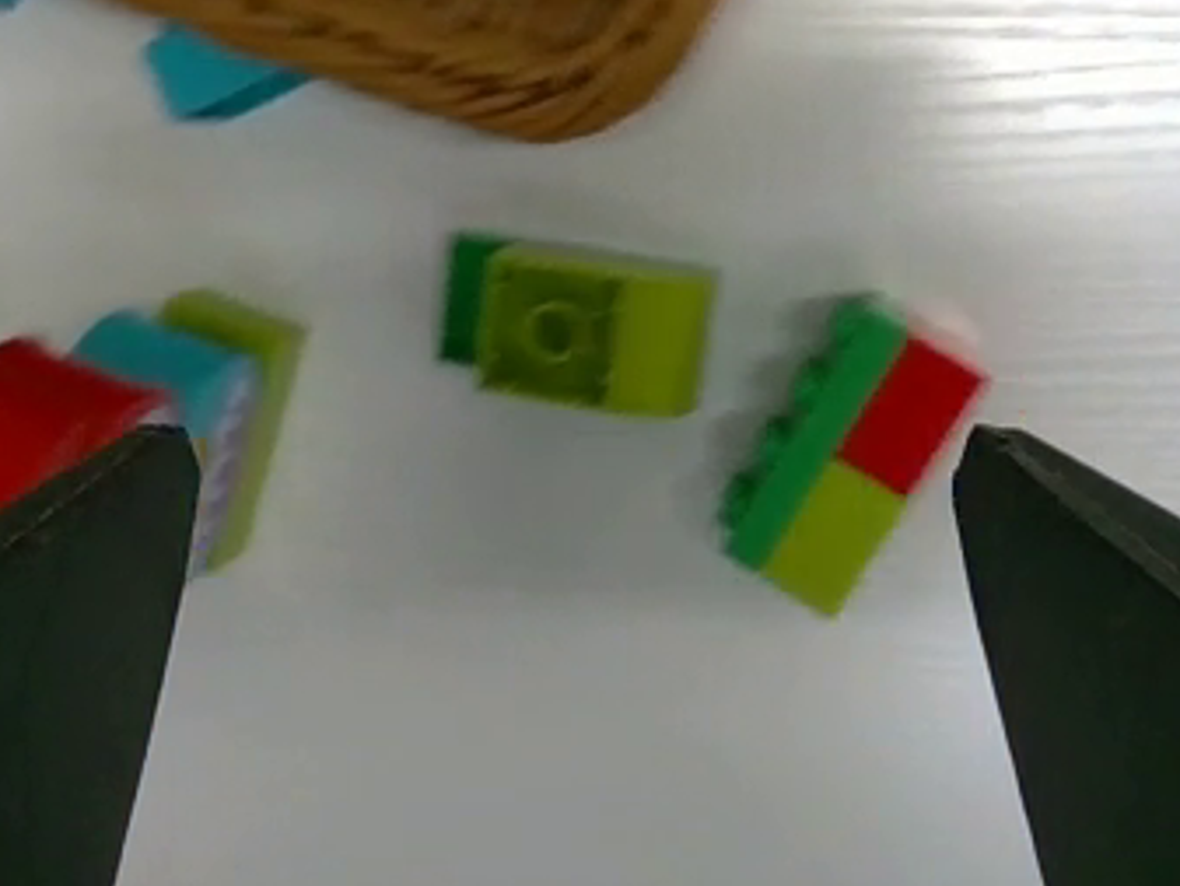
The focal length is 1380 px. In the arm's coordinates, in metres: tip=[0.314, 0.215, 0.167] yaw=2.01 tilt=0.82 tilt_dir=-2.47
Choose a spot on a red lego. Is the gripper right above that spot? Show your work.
Red lego: pixel (926, 397)
Where the gripper would land: (761, 300)
Offset right in the image ≈ 0.038 m
Offset up in the image ≈ -0.017 m
Image right, in the arm's axes = (cos(yaw), sin(yaw)) = (cos(2.01), sin(2.01)) = (-0.425, 0.905)
Image up, in the arm's axes = (-sin(yaw), cos(yaw)) = (-0.905, -0.425)
Move = offset right × image right + offset up × image up = 0.038 × (-0.425, 0.905) + (-0.017) × (-0.905, -0.425) = (-0.001, 0.042) m
New position = tip + move = (0.314, 0.215) + (-0.001, 0.042) = (0.313, 0.257) m
Distance to move = √((-0.001)² + 0.042²) = 0.042 m
Lined up (within 0.02 m)? 0.042 ≥ 0.02, so no
